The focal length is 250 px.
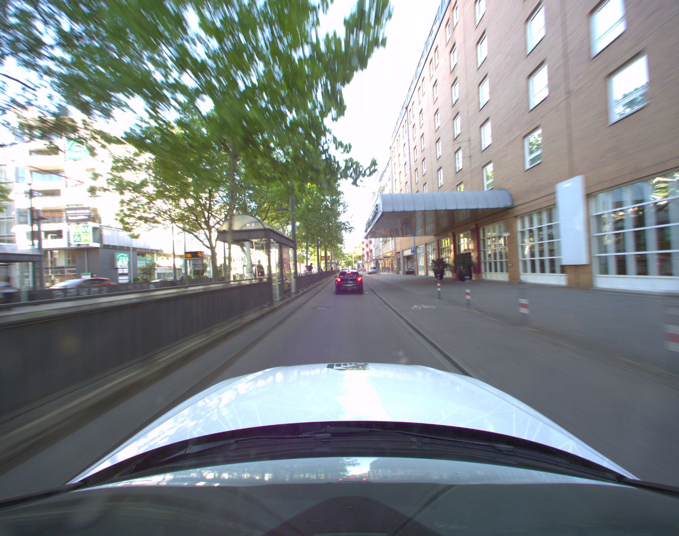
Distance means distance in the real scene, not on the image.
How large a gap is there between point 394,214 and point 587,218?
828cm

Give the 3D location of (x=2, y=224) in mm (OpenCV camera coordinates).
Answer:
(-62886, -7571, 46705)

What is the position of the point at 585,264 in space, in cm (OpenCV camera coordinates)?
(962, -8, 1013)

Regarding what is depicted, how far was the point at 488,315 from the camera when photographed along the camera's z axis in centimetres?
702

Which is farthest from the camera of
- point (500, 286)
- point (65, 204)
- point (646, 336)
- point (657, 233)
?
point (65, 204)

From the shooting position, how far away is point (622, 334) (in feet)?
15.5

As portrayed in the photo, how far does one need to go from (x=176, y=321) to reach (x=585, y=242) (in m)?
13.8

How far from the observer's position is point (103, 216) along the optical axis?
41.5 m

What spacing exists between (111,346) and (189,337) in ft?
4.35

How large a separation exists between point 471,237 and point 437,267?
13.4 ft

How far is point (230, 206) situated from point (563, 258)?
13299 millimetres

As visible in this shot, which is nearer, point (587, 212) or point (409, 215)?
point (587, 212)

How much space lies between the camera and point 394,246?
1853 inches

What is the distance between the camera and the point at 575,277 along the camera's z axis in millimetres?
10654

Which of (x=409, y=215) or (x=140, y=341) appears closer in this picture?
(x=140, y=341)

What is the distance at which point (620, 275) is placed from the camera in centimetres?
912

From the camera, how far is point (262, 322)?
6885 millimetres

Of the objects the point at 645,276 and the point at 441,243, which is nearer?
the point at 645,276

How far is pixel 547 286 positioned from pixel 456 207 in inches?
229

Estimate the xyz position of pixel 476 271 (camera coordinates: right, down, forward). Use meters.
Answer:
(9.58, 0.35, 18.46)

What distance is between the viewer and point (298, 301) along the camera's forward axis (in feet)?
37.3

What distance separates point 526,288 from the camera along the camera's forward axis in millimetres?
12128

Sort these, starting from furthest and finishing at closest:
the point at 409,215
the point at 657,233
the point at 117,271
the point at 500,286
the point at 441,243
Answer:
the point at 117,271 > the point at 441,243 > the point at 409,215 > the point at 500,286 > the point at 657,233
